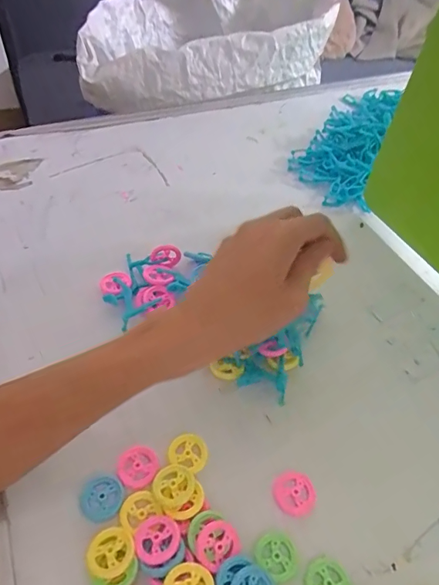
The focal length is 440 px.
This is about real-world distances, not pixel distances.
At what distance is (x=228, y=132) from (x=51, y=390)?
43.7 centimetres

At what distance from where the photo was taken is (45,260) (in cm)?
49.7

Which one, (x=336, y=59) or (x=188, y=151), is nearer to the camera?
(x=188, y=151)

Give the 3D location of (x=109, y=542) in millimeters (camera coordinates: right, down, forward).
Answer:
(-71, 162, 285)

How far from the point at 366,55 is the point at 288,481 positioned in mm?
1312

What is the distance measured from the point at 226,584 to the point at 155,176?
1.380 ft

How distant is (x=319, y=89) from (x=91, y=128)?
367 millimetres

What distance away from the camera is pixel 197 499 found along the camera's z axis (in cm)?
30.5

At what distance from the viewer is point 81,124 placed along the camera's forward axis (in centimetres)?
59.0

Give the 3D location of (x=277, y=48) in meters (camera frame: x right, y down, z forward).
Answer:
(0.084, -0.353, 0.627)

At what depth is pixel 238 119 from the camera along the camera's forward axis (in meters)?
0.621

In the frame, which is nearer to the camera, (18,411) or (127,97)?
(18,411)

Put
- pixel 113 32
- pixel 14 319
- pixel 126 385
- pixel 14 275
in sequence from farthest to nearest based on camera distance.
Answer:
pixel 113 32
pixel 14 319
pixel 14 275
pixel 126 385

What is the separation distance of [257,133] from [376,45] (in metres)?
0.924

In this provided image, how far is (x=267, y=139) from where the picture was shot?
0.597 m

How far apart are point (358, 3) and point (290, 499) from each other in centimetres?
142.7

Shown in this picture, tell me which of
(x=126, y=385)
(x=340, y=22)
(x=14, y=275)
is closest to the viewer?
(x=126, y=385)

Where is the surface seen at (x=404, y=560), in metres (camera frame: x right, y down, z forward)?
(0.129, 0.186, 0.303)

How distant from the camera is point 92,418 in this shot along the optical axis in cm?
28.1

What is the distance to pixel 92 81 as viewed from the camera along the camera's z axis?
24.42 inches

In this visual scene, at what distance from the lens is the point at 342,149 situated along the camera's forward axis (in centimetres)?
55.3

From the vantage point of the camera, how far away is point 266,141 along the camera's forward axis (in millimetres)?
592

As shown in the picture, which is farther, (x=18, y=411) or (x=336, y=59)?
(x=336, y=59)
